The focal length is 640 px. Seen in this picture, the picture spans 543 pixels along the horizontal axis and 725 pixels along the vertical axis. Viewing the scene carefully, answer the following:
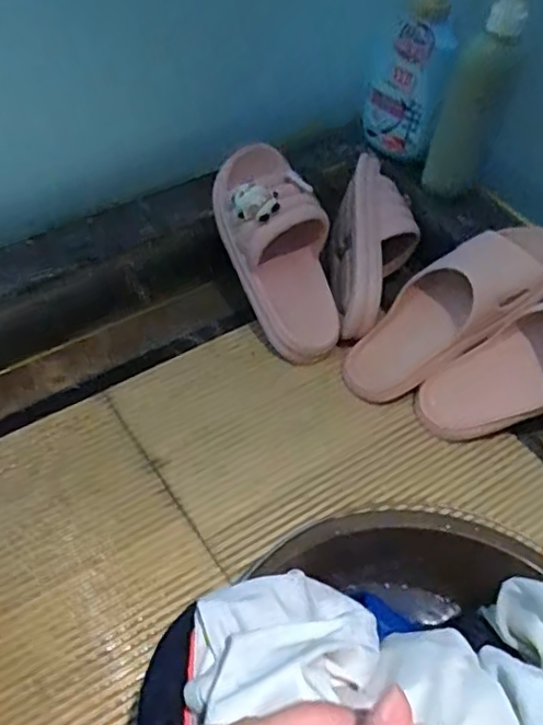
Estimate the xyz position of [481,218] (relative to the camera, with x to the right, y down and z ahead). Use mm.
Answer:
(253, -172, 829)

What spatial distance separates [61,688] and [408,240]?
60.2 cm

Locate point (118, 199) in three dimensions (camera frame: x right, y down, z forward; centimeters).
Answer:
(-17.2, -17.9, 72.8)

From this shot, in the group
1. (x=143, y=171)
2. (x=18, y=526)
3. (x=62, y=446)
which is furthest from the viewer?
(x=143, y=171)

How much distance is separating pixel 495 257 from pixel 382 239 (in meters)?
0.126

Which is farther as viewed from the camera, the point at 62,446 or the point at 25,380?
the point at 25,380

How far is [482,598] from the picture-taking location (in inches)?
17.71

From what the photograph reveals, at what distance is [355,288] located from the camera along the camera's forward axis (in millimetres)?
751

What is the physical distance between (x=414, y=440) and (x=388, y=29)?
45.1 centimetres

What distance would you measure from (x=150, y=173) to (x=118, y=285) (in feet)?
0.413

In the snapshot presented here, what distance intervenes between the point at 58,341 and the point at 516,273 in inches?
19.40

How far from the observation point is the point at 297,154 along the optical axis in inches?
32.46

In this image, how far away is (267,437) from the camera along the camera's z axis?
0.676 metres

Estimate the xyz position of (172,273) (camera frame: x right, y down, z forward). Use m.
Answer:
(-0.116, -0.101, 0.752)

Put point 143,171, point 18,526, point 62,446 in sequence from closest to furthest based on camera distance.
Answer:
1. point 18,526
2. point 62,446
3. point 143,171

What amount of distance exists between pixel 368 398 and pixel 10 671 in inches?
17.57

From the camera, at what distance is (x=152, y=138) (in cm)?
68.3

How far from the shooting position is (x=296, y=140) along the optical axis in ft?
2.672

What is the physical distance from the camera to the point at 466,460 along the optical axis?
691 mm

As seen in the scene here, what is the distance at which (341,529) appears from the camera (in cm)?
42.0

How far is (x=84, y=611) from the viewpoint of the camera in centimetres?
54.1

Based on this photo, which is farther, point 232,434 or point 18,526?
point 232,434

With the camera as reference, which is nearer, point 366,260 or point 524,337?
point 524,337
